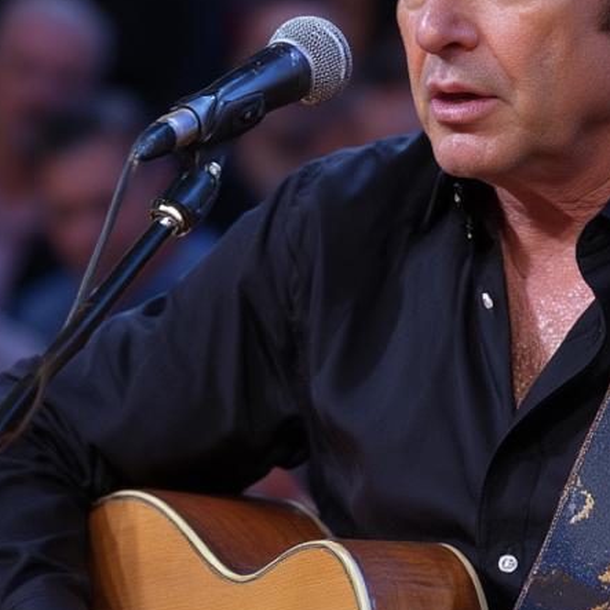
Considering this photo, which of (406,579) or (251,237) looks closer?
(406,579)

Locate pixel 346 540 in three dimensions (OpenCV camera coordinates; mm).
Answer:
(50, 287, 5954)

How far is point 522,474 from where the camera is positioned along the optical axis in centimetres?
596

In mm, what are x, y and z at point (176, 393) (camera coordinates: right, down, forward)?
(-178, 123, 6808)

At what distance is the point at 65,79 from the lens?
1587 cm

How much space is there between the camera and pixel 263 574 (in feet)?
20.4

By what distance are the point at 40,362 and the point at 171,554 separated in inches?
32.4

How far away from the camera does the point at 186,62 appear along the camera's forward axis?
1721cm

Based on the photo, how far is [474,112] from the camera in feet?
19.8

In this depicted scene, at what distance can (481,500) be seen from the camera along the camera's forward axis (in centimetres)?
598

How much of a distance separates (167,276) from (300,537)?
7557 mm

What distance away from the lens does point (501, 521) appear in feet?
19.5

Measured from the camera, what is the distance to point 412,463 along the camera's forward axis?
20.2 feet

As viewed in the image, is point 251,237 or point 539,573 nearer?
point 539,573

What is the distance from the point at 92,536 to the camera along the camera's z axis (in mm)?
6983

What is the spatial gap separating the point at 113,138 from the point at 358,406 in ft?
27.0

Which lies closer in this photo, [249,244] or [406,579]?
[406,579]

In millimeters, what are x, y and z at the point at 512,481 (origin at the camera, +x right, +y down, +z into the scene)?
(254, 215, 5967)

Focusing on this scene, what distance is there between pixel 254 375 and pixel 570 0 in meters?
0.99

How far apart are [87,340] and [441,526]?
53cm

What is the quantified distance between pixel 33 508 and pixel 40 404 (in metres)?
0.35
